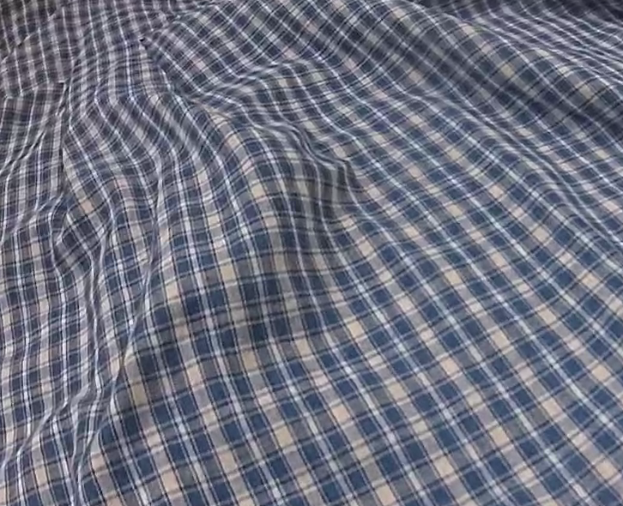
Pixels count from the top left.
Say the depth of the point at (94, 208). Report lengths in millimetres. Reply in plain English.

The point at (94, 208) sits 244 millimeters from the camera.

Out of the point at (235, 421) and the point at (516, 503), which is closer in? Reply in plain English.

When the point at (235, 421) and the point at (516, 503) are compared by distance to the camera, the closer is the point at (516, 503).

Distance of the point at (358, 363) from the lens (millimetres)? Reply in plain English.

The estimated depth of the point at (358, 363) from the camera is 181 millimeters.

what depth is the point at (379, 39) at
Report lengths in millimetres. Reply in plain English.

Relative to the camera, the point at (379, 39) sits at a depth of 271 millimeters.

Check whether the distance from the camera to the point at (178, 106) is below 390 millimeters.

yes

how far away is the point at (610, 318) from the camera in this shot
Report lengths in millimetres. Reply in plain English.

The camera sees the point at (610, 318) at a depth of 166 millimeters.

